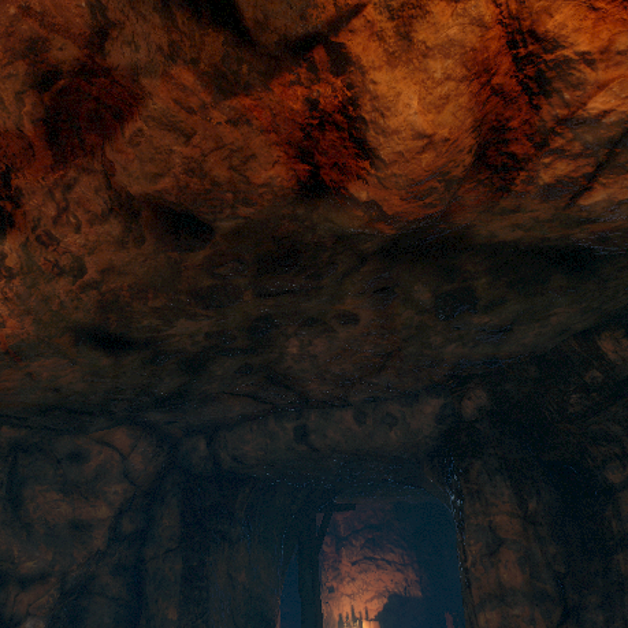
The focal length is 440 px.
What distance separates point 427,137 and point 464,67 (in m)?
0.38

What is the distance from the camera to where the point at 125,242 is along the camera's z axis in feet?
11.5

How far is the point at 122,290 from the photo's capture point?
3.96 metres

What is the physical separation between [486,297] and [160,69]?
4038 millimetres

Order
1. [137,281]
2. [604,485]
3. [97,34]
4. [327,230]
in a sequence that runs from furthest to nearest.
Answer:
[604,485]
[137,281]
[327,230]
[97,34]

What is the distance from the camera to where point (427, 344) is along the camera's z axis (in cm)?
606

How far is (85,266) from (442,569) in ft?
51.3

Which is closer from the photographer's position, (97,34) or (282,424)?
(97,34)

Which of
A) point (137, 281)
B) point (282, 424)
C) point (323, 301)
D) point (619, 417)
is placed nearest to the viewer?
point (137, 281)

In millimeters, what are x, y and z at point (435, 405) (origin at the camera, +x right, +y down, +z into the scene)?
(2061, 1574, 7503)

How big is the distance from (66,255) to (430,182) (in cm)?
293

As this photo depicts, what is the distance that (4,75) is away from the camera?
2430 mm

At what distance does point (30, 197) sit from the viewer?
3260 mm

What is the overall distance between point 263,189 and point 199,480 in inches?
314

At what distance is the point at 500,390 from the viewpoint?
275 inches

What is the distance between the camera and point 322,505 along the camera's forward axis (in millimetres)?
12182

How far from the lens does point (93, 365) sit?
4.95 meters

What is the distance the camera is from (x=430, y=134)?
2524 mm

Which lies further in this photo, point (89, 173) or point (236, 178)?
point (89, 173)

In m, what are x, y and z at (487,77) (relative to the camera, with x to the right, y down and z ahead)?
(0.97, -1.33, 2.54)

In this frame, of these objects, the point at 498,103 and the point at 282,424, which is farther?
the point at 282,424

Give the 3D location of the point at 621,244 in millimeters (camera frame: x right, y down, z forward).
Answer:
(2692, -605, 3967)

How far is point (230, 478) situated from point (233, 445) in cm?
145
